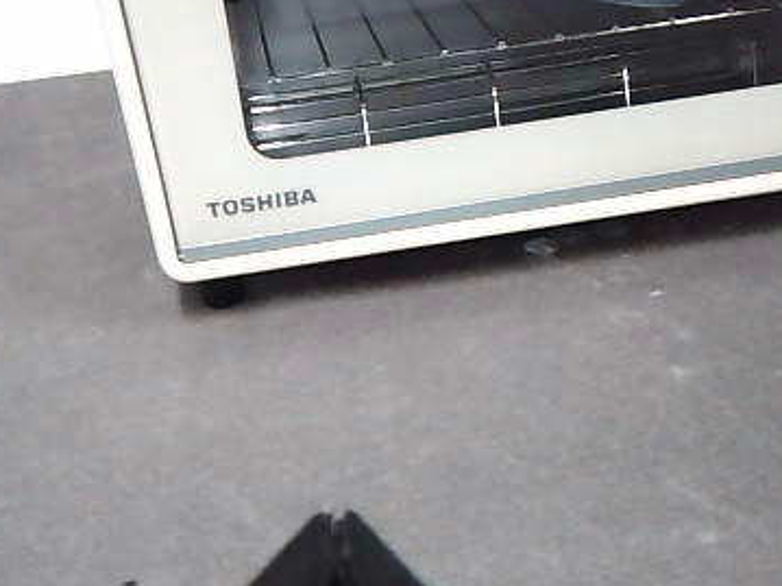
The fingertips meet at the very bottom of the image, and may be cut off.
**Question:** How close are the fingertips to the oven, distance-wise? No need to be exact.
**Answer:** 12 inches in a straight line.

